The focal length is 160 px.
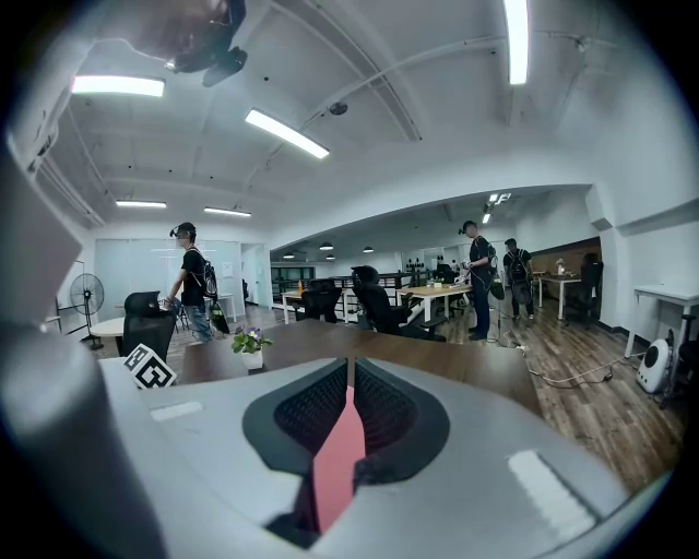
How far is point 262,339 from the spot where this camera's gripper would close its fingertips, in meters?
0.511

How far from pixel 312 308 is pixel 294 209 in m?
3.440

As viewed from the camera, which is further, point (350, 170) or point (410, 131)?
point (350, 170)

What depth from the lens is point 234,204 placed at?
4162 mm

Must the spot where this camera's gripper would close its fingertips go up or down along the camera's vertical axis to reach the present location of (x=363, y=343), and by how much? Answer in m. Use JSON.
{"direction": "down", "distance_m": 0.234}

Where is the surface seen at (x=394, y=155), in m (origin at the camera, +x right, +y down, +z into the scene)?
(0.737, -2.162, 2.520)

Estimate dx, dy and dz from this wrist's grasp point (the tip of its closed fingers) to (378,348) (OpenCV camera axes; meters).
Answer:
(0.104, 0.229, 0.502)

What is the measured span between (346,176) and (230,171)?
269.0 cm

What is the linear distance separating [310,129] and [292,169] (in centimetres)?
126.4

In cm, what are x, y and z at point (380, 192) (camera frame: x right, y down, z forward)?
(48.9, -151.2, 277.2)

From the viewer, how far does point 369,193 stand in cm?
290.4

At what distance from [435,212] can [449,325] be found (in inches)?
132.73

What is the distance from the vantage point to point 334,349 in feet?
2.057

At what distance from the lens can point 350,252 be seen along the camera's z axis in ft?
16.828

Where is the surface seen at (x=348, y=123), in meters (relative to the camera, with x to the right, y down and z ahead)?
(-0.073, -2.452, 2.091)

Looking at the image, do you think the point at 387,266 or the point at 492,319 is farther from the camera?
the point at 387,266

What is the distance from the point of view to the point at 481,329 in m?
1.919

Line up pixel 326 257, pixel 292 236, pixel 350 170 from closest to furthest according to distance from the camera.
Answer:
pixel 350 170 < pixel 292 236 < pixel 326 257

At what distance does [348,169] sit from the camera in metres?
3.107

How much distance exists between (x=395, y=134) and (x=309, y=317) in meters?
3.262

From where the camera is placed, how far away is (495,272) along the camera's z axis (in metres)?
1.852

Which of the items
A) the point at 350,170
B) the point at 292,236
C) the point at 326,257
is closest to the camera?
the point at 350,170

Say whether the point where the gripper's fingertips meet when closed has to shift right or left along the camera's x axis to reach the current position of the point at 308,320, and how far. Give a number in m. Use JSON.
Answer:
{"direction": "left", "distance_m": 0.306}

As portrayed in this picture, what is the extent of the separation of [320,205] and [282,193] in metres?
1.507

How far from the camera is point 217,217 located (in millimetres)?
3968

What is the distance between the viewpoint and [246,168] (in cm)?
291.2

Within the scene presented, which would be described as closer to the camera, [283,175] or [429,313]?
[429,313]
